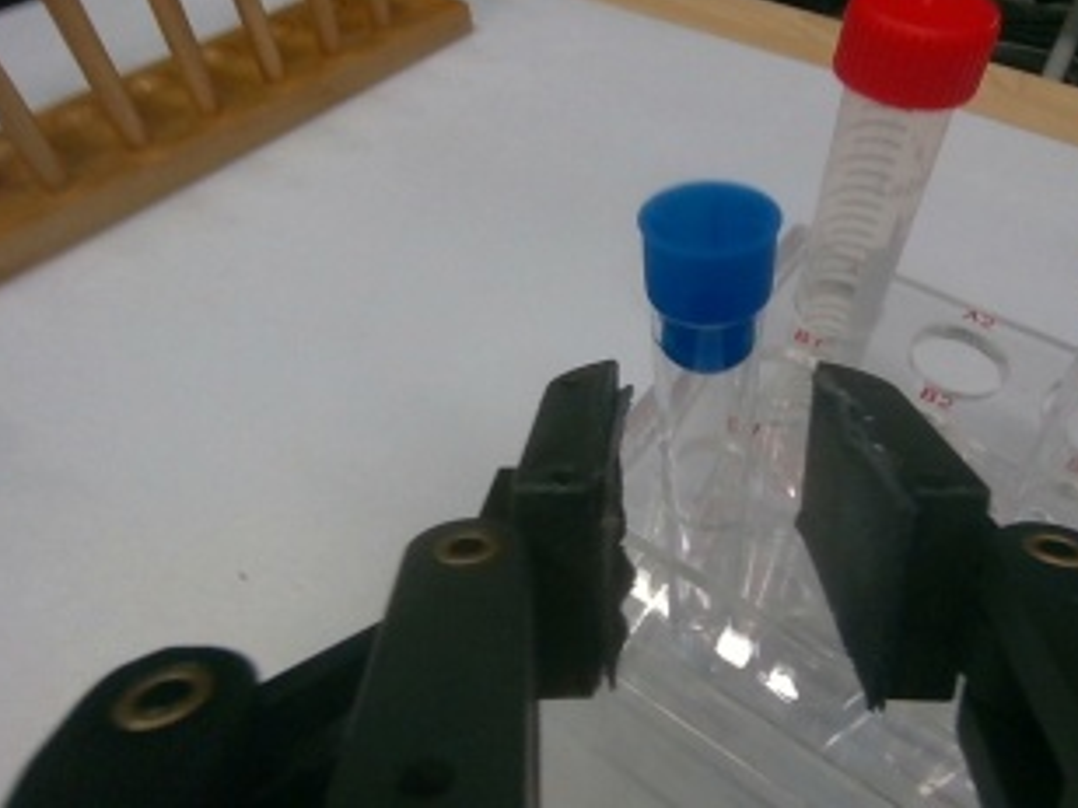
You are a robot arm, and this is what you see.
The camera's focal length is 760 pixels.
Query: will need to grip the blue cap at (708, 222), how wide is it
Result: 0.6 in
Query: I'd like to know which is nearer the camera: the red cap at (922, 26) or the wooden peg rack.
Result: the red cap
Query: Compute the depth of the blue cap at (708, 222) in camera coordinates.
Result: 3.4 in
